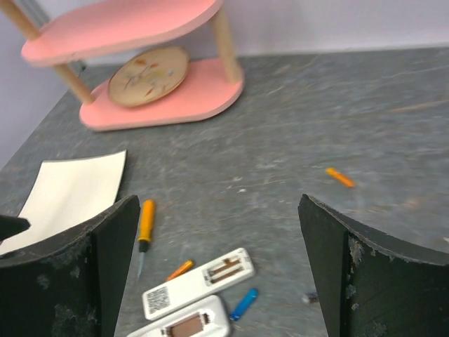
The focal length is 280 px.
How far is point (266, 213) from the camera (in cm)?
40.1
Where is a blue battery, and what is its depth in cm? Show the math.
Position in the image: (251, 295)
Opposite edges: (232, 319), (256, 289)
Size in pixels = √((256 − 232)² + (319 − 289)²) = 38 px
True size ≈ 4.5 cm
Depth = focal length × true size ÷ size in pixels = 280 × 4.5 ÷ 38 = 33.2 cm
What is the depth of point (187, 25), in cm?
39.4
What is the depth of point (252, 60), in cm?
62.3
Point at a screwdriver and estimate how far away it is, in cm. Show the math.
Position in the image: (147, 217)
Opposite edges: (138, 279), (150, 199)
Size in pixels = √((150 − 138)² + (279 − 199)²) = 81 px
True size ≈ 12.3 cm
Depth = focal length × true size ÷ size in pixels = 280 × 12.3 ÷ 81 = 42.5 cm
